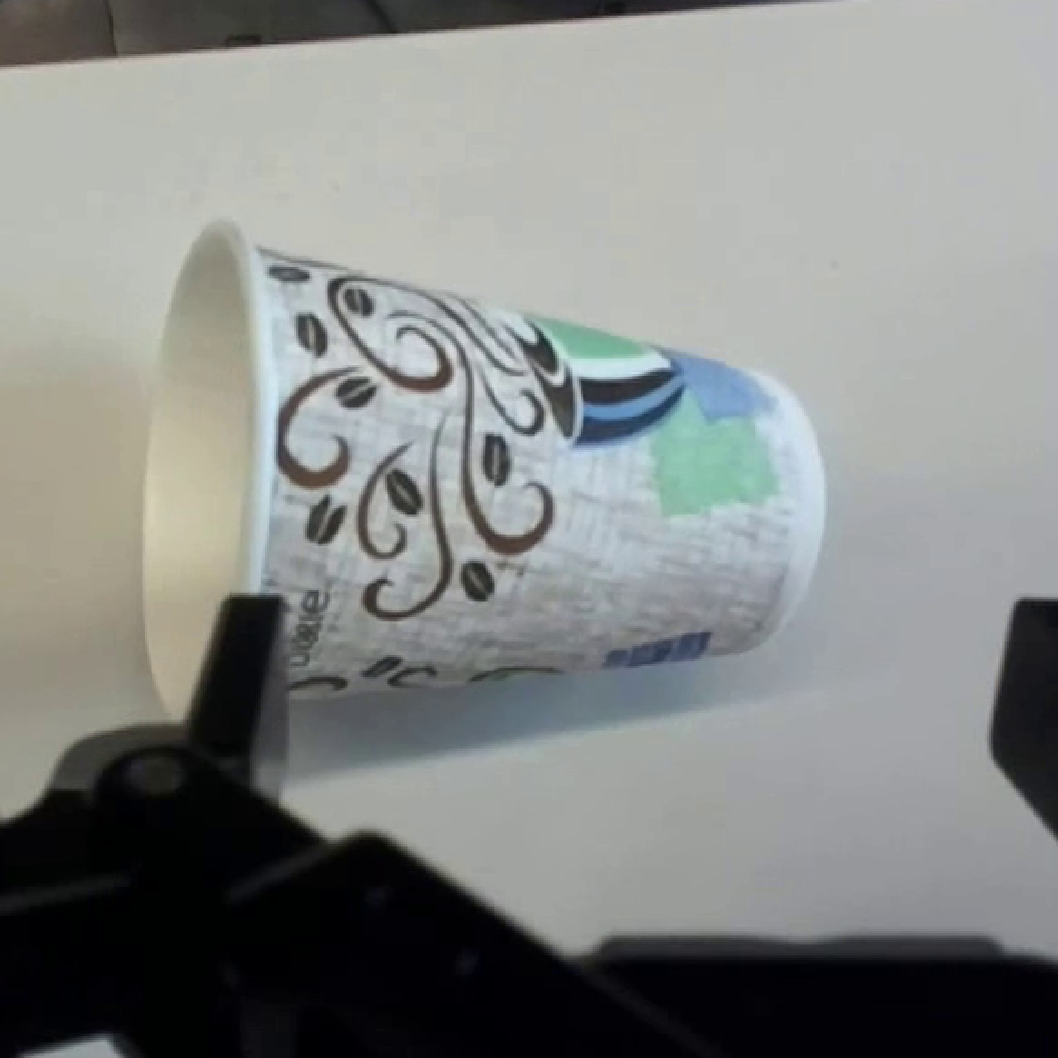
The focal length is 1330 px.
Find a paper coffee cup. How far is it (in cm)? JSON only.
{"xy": [510, 489], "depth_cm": 20.6}
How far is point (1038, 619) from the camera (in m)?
0.15
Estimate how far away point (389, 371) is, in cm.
19.8
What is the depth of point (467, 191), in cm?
28.5
